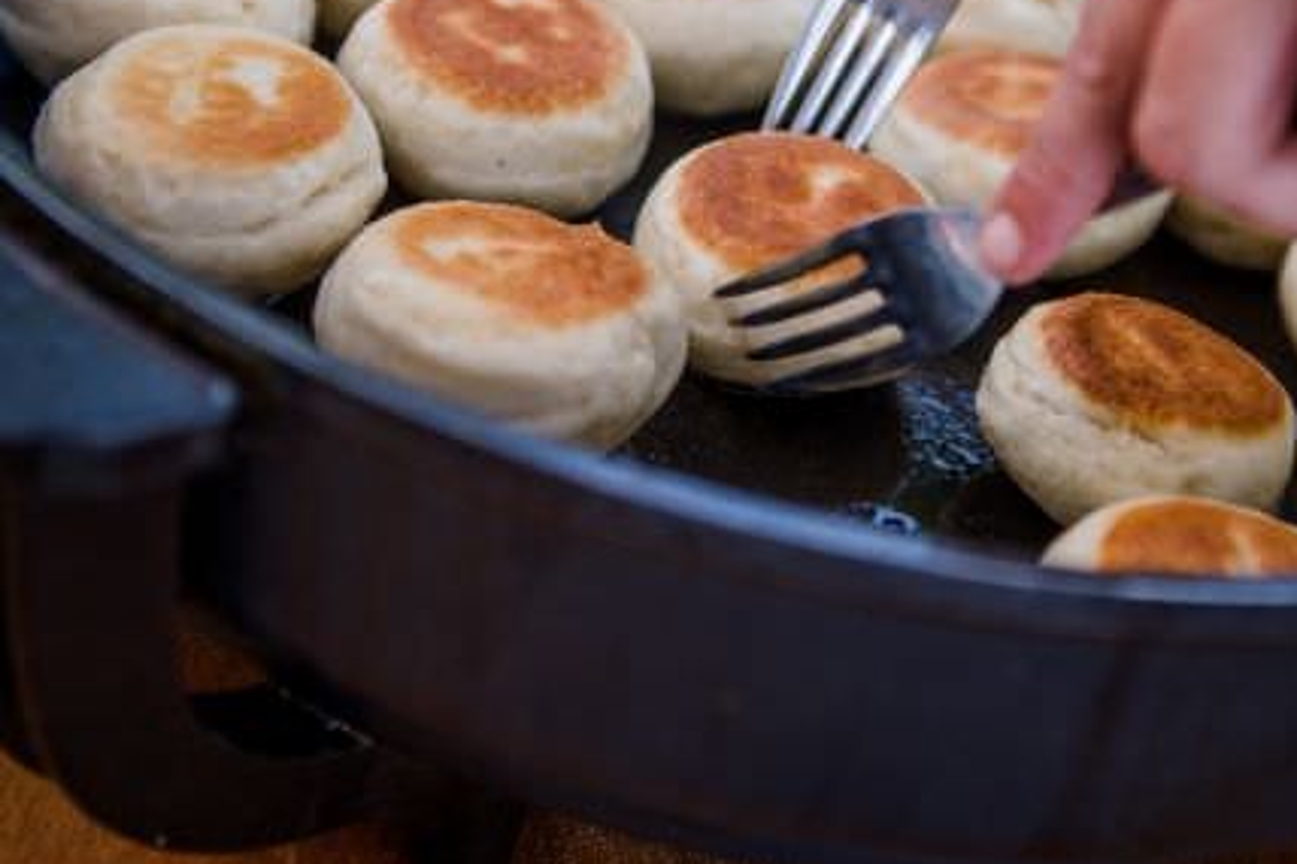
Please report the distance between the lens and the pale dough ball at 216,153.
Around 55.2 cm
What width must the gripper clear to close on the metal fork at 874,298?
Around 2.6 cm
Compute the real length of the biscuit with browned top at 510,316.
Around 6.1 cm
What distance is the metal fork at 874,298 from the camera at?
Around 56.1 cm
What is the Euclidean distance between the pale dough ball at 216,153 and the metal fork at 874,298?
Around 11.9 cm
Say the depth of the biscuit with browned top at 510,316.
Around 51.8 cm
